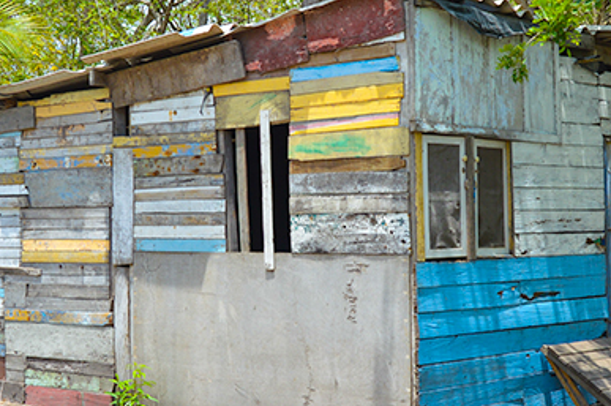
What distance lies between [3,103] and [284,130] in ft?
10.6

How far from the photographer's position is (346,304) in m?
7.42

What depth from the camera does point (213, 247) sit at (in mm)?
8467

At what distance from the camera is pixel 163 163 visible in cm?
893

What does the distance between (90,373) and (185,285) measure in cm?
162

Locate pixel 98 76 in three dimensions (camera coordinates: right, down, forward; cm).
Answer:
(-198, -121, 928)

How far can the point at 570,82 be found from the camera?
335 inches

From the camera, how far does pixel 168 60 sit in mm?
8855

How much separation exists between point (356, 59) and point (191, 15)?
1211 cm

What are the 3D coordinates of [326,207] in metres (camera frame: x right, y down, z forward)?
(0.17, 0.04, 7.57)

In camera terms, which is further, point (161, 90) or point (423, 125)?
point (161, 90)

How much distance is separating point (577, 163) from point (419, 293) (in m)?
2.40

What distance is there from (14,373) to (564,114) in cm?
625

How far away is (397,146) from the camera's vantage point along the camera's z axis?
23.4 feet

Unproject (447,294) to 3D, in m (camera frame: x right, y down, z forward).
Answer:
(1.10, 0.71, 7.25)

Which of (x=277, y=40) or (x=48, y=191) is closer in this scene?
(x=277, y=40)

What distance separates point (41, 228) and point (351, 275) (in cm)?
402

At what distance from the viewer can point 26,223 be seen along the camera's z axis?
33.3 ft

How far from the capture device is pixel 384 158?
7193 millimetres

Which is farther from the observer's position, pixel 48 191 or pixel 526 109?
pixel 48 191

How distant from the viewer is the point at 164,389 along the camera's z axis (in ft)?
29.2
